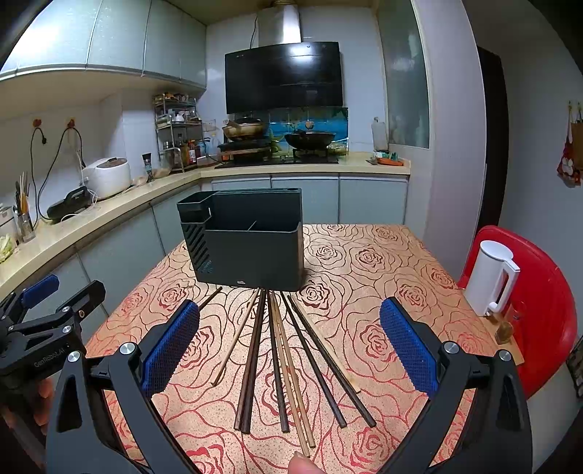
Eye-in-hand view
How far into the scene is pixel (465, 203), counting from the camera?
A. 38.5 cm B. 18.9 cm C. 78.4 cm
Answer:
C
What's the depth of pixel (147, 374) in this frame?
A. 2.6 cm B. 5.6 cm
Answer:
B
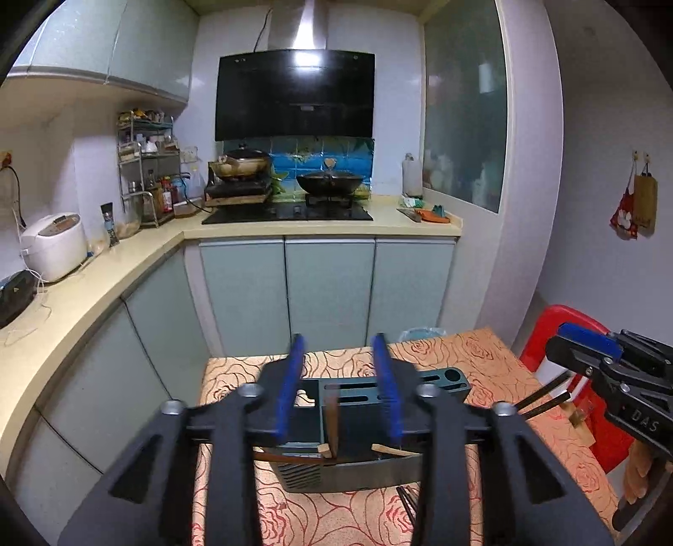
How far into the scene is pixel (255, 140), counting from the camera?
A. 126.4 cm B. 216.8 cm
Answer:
A
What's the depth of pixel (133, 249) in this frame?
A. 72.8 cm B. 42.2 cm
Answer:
A
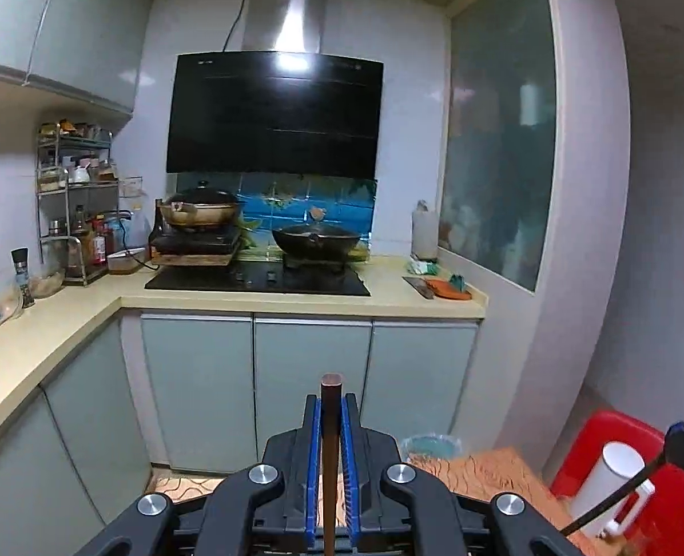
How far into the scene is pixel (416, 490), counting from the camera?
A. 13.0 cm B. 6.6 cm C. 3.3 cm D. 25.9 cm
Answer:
B
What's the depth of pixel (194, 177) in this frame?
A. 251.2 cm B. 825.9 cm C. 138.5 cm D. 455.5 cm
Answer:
C
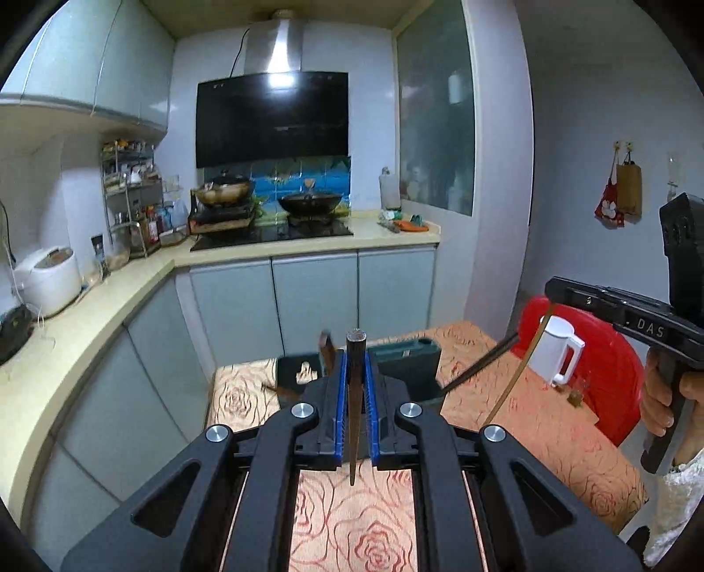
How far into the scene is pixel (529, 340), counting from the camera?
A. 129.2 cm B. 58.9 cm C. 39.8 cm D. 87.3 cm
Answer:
D
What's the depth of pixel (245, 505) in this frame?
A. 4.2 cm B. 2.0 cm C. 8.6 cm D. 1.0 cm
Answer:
A
